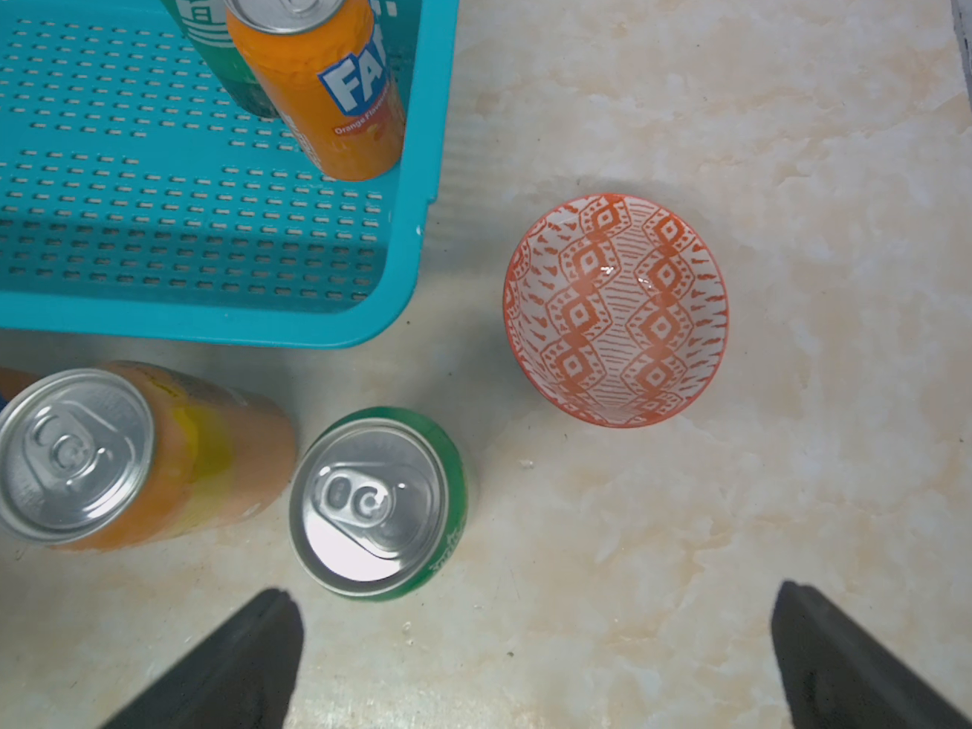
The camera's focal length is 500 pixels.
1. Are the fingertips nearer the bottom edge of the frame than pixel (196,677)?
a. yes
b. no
b. no
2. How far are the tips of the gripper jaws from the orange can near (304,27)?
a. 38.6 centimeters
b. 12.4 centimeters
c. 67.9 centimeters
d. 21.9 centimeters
d. 21.9 centimeters
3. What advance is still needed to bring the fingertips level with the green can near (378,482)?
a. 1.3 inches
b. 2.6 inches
b. 2.6 inches
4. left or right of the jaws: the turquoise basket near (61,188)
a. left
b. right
a. left
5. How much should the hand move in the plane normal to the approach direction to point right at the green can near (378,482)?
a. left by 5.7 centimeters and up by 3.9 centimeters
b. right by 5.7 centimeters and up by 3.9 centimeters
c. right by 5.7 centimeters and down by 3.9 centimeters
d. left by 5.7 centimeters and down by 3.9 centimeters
d. left by 5.7 centimeters and down by 3.9 centimeters
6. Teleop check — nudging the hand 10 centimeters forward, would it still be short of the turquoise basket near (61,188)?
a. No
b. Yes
b. Yes
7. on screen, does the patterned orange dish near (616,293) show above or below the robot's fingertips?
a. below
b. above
b. above
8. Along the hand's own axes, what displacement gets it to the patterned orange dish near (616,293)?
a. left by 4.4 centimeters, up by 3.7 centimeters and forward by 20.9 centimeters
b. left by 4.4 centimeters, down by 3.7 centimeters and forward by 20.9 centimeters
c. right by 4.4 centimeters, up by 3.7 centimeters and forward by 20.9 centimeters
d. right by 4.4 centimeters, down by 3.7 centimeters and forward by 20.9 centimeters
d. right by 4.4 centimeters, down by 3.7 centimeters and forward by 20.9 centimeters
